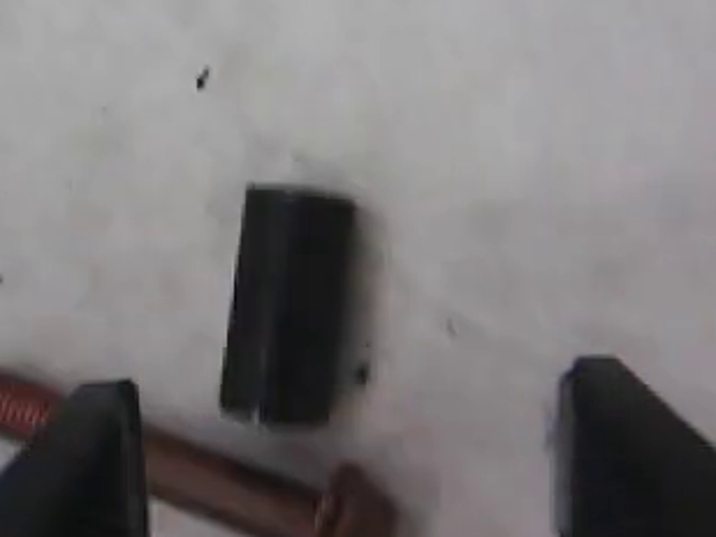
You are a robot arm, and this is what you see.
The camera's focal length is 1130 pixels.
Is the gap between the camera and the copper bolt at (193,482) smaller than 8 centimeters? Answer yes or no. no
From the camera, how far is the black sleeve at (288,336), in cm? 16.6 centimeters or so.
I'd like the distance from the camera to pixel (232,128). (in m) 0.172 meters, roughly.
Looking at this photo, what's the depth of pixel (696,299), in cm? 16.5 centimeters from the camera.
